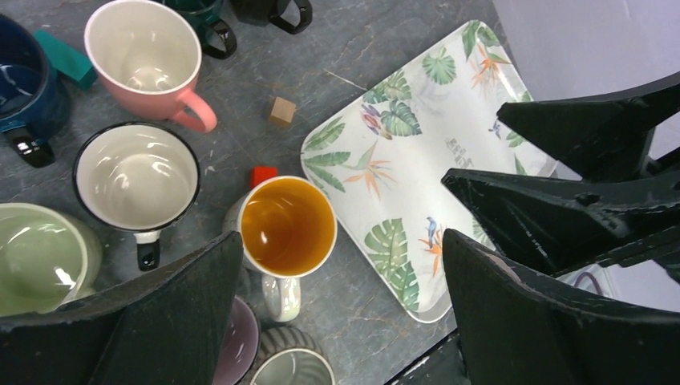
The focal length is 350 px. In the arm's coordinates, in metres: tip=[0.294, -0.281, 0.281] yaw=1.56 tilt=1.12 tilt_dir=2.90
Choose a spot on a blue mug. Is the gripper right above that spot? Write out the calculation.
Blue mug: pixel (26, 115)
Spot straight below the gripper: (239, 251)
Error right in the image ≈ -0.173 m
Error up in the image ≈ 0.097 m
Image right, in the arm's axes = (cos(yaw), sin(yaw)) = (cos(1.56), sin(1.56)) = (0.011, 1.000)
Image up, in the arm's axes = (-sin(yaw), cos(yaw)) = (-1.000, 0.011)
Move = error right × image right + error up × image up = -0.173 × (0.011, 1.000) + 0.097 × (-1.000, 0.011) = (-0.099, -0.172) m
Target = tip + move = (0.294, -0.281) + (-0.099, -0.172) = (0.195, -0.453) m
Distance to move = √((-0.099)² + (-0.172)²) = 0.198 m
Lined up (within 0.02 m)? 0.198 ≥ 0.02, so no
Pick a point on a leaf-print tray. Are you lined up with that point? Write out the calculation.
Leaf-print tray: pixel (418, 128)
Spot straight below the gripper: (239, 251)
Error right in the image ≈ 0.247 m
Error up in the image ≈ 0.181 m
Image right, in the arm's axes = (cos(yaw), sin(yaw)) = (cos(1.56), sin(1.56)) = (0.011, 1.000)
Image up, in the arm's axes = (-sin(yaw), cos(yaw)) = (-1.000, 0.011)
Move = error right × image right + error up × image up = 0.247 × (0.011, 1.000) + 0.181 × (-1.000, 0.011) = (-0.178, 0.249) m
Target = tip + move = (0.294, -0.281) + (-0.178, 0.249) = (0.116, -0.032) m
Distance to move = √((-0.178)² + 0.249²) = 0.306 m
Lined up (within 0.02 m)? 0.306 ≥ 0.02, so no
